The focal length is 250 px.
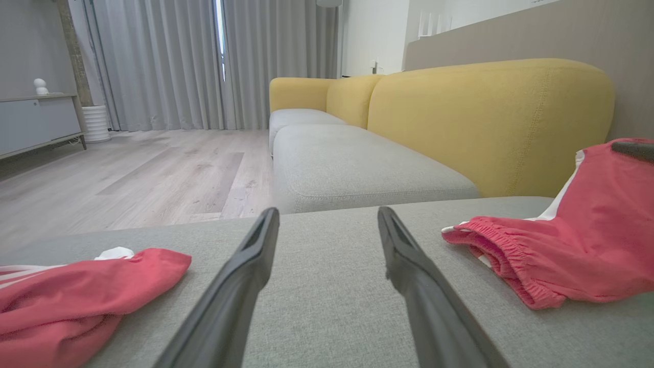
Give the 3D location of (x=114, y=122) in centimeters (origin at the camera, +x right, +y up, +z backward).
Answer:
(-270.1, 92.3, -307.8)

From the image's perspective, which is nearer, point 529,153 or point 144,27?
point 529,153

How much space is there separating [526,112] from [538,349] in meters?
0.640

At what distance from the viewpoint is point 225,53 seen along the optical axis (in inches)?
122.16

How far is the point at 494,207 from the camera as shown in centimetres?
46.5

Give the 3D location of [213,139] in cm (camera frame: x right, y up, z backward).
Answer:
(-125.8, 61.9, -276.1)

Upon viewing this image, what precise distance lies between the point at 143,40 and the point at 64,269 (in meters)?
3.838

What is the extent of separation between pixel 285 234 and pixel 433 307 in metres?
0.286

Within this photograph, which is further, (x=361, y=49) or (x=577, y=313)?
(x=361, y=49)

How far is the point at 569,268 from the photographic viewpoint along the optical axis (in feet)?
0.755

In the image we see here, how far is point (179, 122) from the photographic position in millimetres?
3269

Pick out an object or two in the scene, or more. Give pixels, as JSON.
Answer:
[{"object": "garment", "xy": [577, 245]}, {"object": "low cabinet", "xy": [36, 122]}]

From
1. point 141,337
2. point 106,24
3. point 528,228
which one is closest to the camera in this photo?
point 141,337

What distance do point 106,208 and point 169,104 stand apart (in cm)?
249.9

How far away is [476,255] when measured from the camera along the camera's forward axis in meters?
0.302

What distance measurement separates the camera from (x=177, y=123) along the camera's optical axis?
3.269 m

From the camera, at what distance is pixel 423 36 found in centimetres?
167.3

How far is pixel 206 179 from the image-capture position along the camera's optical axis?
63.51 inches
